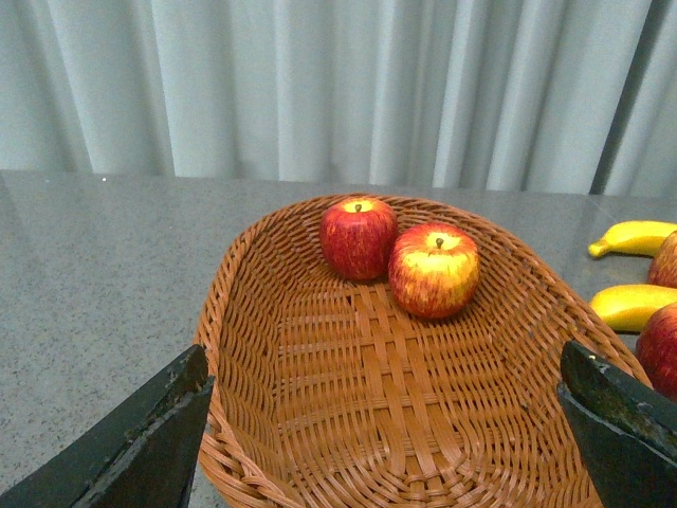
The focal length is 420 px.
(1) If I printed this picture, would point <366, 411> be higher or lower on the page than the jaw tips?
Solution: Lower.
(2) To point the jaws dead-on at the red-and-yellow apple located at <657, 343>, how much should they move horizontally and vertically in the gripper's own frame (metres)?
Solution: Right 0.200 m; down 0.114 m.
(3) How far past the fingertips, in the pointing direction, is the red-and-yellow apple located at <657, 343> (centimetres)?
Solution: 13.2 cm.
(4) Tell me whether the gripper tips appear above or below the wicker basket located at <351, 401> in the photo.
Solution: Above.
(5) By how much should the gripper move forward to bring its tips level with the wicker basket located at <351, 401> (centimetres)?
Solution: 10.8 cm.
